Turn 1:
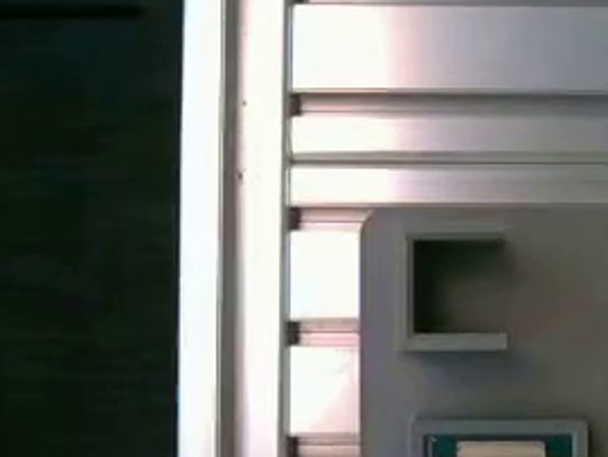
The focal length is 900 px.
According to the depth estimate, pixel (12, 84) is 49.0 inches from the camera.
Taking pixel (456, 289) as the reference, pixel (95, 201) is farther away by 35.8 inches.
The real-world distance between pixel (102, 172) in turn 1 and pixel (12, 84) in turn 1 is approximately 6.6 inches.
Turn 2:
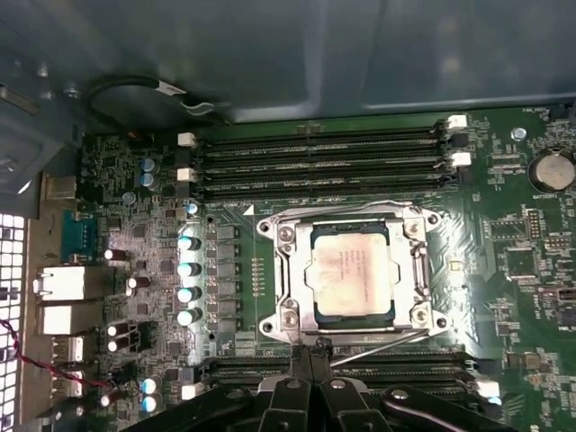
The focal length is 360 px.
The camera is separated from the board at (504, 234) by 7.7 inches.
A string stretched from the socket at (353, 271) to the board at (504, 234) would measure 3.4 inches.
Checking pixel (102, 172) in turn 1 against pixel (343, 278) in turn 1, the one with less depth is pixel (343, 278) in turn 1.
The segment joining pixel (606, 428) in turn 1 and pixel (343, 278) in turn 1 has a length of 4.1 inches.
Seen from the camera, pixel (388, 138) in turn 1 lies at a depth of 12.4 inches.
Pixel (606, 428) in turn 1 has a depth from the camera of 11.3 inches.
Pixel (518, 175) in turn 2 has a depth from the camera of 7.8 inches.
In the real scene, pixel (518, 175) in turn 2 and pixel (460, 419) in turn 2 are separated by 6.2 inches, point to point.
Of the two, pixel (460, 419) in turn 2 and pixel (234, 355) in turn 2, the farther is pixel (234, 355) in turn 2.
